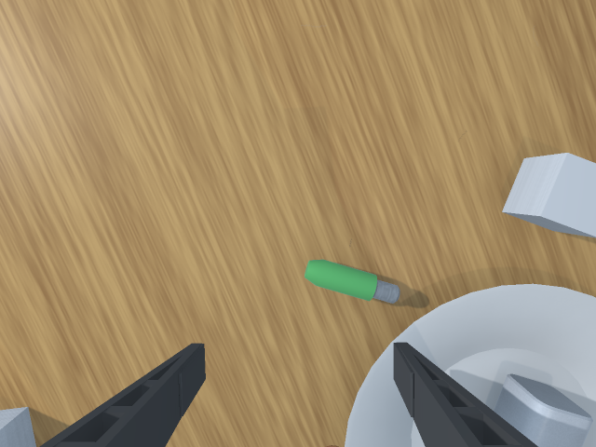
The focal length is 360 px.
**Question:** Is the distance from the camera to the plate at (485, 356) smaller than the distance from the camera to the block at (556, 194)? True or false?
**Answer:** false

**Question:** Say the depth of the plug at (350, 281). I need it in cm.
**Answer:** approx. 18.0 cm

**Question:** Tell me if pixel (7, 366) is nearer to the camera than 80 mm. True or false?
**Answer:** false

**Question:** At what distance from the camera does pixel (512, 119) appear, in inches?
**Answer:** approx. 7.4 in

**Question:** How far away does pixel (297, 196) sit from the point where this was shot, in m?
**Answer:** approx. 0.189 m

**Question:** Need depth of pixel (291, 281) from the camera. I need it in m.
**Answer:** approx. 0.194 m

